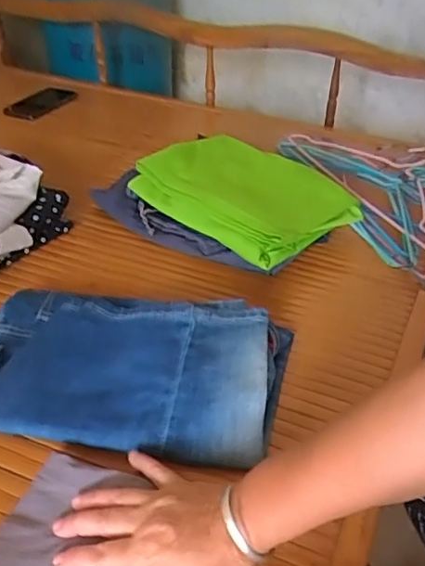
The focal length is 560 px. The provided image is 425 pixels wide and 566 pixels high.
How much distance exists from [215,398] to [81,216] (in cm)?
45.2

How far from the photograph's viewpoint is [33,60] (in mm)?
1467

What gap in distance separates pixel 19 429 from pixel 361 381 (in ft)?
1.100

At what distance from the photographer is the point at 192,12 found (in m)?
1.874

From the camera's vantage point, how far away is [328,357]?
59.2cm

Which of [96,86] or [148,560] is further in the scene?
[96,86]

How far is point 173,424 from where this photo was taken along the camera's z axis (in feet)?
1.585

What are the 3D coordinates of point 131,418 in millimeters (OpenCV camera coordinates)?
(-72, 123, 491)

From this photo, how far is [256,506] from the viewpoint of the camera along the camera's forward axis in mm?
355

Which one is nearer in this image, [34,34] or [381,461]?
[381,461]

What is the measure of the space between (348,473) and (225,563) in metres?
0.106

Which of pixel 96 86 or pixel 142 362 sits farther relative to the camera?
pixel 96 86

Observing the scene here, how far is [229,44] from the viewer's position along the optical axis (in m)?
1.256

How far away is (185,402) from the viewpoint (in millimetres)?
496

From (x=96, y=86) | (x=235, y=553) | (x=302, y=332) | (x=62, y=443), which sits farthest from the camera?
(x=96, y=86)

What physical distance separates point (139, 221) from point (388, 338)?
0.381 metres

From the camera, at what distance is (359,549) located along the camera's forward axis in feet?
1.364

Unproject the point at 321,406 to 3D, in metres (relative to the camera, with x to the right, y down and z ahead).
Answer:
(0.109, 0.124, 0.535)

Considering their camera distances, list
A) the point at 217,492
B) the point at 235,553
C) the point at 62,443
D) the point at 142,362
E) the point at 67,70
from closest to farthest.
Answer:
the point at 235,553, the point at 217,492, the point at 62,443, the point at 142,362, the point at 67,70

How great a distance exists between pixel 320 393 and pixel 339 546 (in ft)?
0.537

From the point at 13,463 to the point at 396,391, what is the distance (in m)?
0.341

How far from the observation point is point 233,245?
0.711m

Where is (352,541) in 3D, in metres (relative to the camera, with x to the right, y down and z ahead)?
(0.112, 0.207, 0.418)
